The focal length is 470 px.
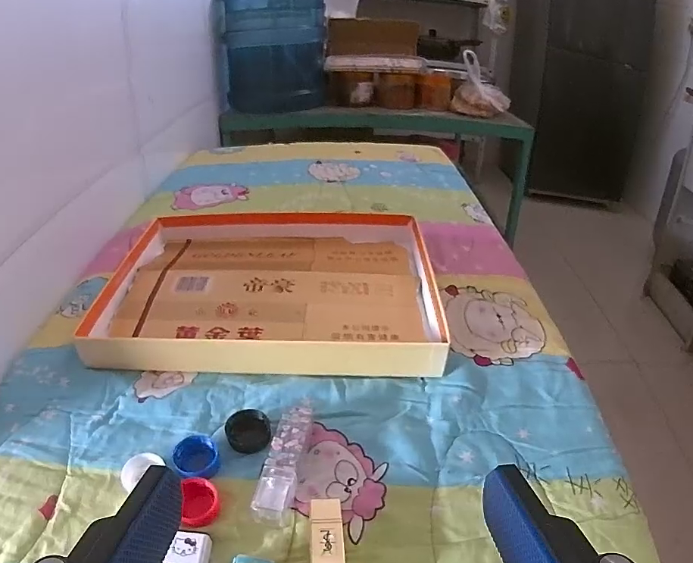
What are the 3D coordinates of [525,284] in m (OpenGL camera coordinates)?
(0.191, 0.001, -0.477)

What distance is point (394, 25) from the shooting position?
115.0cm

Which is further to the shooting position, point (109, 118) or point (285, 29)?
point (285, 29)

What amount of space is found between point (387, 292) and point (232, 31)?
0.95 meters

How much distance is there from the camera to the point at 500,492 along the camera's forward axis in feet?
0.32

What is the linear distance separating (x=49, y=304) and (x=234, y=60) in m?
0.91

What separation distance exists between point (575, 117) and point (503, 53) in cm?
45.8

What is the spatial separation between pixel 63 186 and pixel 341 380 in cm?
38.6

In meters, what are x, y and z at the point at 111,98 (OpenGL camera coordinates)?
(-0.318, 0.264, -0.554)

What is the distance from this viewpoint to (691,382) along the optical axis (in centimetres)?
107.9

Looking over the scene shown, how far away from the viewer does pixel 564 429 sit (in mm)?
306

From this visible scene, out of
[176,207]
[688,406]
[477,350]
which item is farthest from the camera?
[688,406]

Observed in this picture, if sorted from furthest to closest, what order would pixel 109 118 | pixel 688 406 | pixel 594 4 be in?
pixel 594 4
pixel 688 406
pixel 109 118

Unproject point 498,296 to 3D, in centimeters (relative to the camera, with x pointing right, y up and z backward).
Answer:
(15.2, -1.3, -45.1)

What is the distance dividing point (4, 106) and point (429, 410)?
0.47 meters

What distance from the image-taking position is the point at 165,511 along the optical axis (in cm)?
9.4

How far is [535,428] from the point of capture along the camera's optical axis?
1.008 feet

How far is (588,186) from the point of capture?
2107mm

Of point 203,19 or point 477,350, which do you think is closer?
point 477,350

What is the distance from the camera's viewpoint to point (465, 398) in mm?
330

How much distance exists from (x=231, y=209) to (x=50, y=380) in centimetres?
35.6

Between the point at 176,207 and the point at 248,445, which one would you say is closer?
the point at 248,445

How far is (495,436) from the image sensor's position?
0.30m
